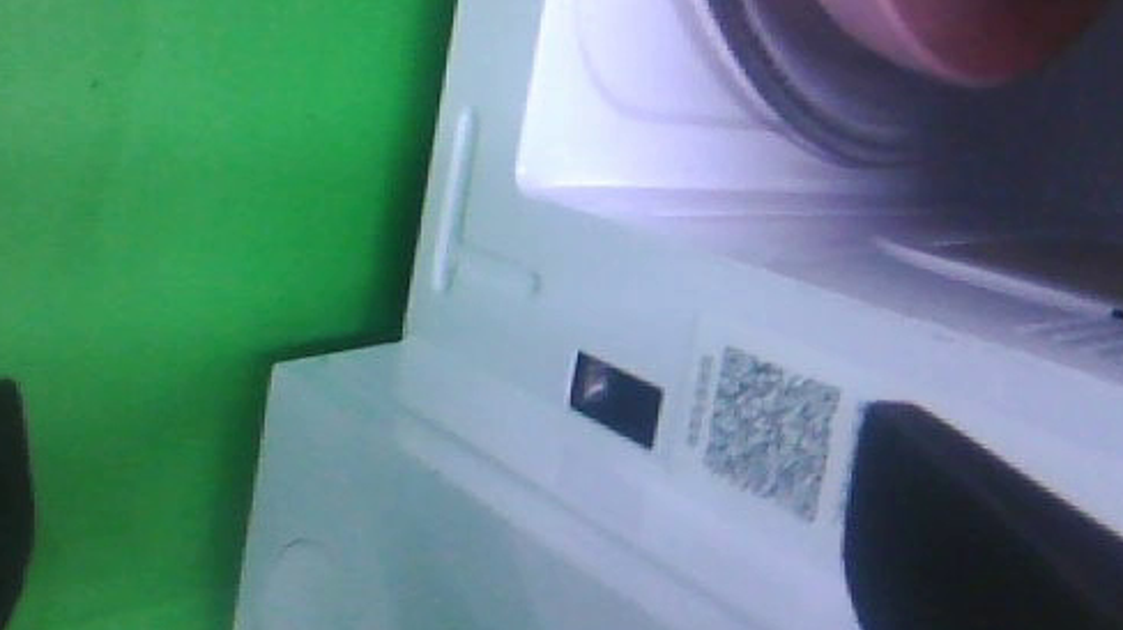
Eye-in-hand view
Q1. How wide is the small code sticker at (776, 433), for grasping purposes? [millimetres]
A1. 24 millimetres

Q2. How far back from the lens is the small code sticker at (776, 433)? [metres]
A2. 0.189 metres

